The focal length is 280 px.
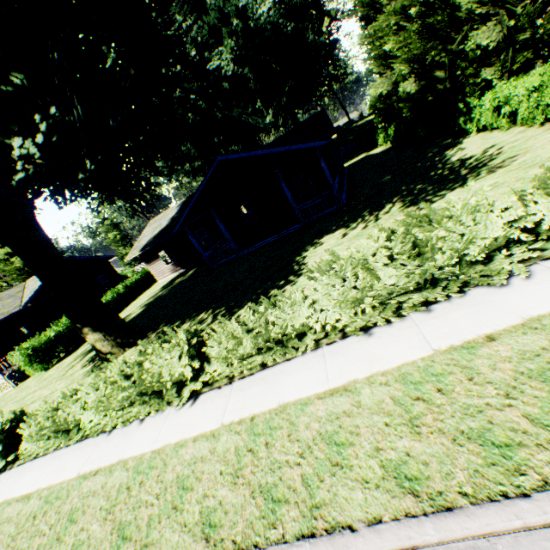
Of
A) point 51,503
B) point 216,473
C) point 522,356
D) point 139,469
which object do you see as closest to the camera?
point 522,356

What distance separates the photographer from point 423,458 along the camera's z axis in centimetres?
310

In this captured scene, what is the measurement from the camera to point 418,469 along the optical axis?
9.95 ft

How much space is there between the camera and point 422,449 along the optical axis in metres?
3.17

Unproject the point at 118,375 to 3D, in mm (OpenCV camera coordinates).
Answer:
(-4035, 2575, 7074)

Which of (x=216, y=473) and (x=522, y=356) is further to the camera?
(x=216, y=473)

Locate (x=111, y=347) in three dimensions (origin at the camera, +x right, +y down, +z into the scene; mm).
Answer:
(-7613, 3377, 12789)

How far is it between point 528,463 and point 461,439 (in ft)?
1.81

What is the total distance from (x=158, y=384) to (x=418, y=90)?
2693cm

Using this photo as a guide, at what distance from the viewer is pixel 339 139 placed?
2052 inches

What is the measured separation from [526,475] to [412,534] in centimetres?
119

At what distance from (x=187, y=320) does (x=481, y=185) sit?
39.8ft

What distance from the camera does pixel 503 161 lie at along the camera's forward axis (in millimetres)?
9539

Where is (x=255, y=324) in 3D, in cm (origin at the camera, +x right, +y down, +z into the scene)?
(-45, 114, 634)

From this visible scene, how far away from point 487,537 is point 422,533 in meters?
0.53

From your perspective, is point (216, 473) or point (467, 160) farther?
point (467, 160)

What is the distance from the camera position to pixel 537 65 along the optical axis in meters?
12.1

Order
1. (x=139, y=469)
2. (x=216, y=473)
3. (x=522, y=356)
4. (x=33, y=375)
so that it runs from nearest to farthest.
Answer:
1. (x=522, y=356)
2. (x=216, y=473)
3. (x=139, y=469)
4. (x=33, y=375)

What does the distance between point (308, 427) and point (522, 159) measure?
10.7 m

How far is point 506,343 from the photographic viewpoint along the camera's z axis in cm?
375

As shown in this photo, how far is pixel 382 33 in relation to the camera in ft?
75.2

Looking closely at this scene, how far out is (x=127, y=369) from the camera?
23.0 ft

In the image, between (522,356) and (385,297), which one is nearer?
(522,356)
